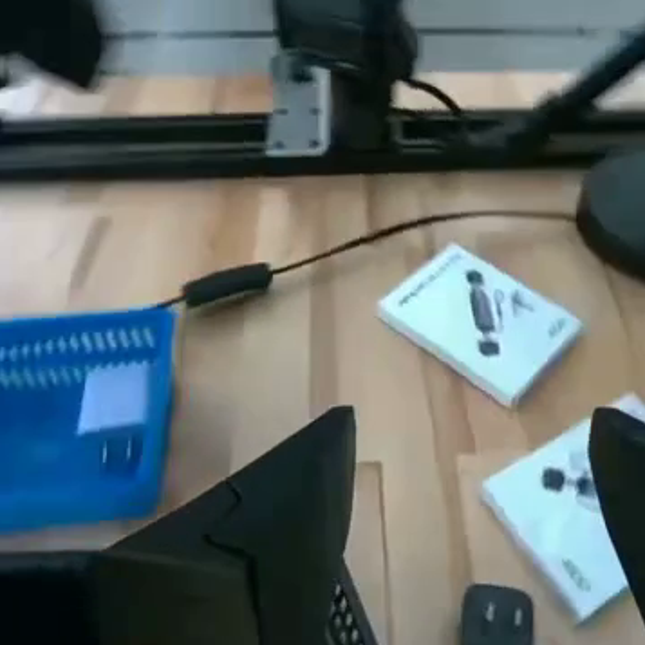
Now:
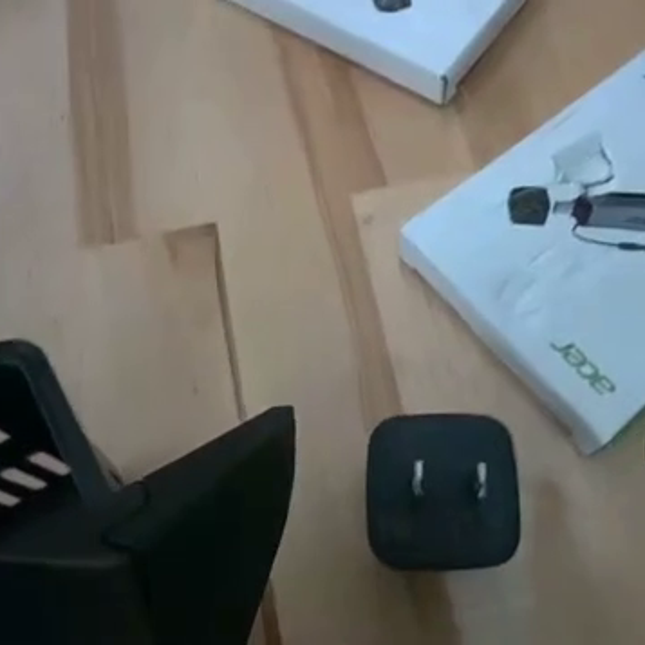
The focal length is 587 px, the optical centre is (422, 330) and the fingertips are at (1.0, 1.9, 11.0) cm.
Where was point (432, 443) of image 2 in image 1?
[496, 599]
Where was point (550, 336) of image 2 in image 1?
[560, 555]
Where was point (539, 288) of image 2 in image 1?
[555, 527]
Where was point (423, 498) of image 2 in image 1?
[491, 622]
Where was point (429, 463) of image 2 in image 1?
[495, 604]
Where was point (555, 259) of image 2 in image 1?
[565, 511]
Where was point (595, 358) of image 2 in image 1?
[581, 570]
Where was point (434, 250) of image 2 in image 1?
[500, 497]
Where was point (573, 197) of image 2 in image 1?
[577, 477]
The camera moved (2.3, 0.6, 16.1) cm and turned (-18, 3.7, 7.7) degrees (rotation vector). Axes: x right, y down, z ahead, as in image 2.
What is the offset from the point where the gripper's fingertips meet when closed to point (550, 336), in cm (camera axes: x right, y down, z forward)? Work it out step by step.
In image 1: (560, 555)
Lens distortion: small, but the shift is too small to rely on once the turn is undone
Depth ≈ 16.1 cm
Right of the camera = (x - centre x) · depth / focal length = (550 - 422) · 16.1 / 587 = 3.5 cm
Down from the camera = (y - centre y) · depth / focal length = (336 - 330) · 16.1 / 587 = 0.2 cm
From the fingertips = (right, down, depth) - fingertips = (3.5, 0.2, 16.1) - (1.0, 1.9, 11.0) = (2.5, -1.7, 5.1) cm
Between the fingers? no
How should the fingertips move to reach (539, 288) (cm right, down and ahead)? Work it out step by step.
In image 1: (555, 527)
Lens distortion: small
Without the rotation = (555, 527) rotated by (18, -3.7, -7.7) degrees = (522, 319)
Shift in y = 319 - 288 = 31 px
Pixels from centre = 319 - 330 = -11 px
Depth = (focal length · move down - pixels from centre · move ahead) / shift = (587 · 0.6 - (-11) · 16.1) / 31 = (352.2 - (-177.1)) / 31 = 529.3 / 31 = 17.1 cm
Right of the camera = (x - centre x) · depth / focal length = (539 - 422) · 17.1 / 587 = 3.4 cm
Down from the camera = (y - centre y) · depth / focal length = (288 - 330) · 17.1 / 587 = -1.2 cm
From the fingertips = (right, down, depth) - fingertips = (3.4, -1.2, 17.1) - (1.0, 1.9, 11.0) = (2.4, -3.1, 6.1) cm
Between the fingers? no
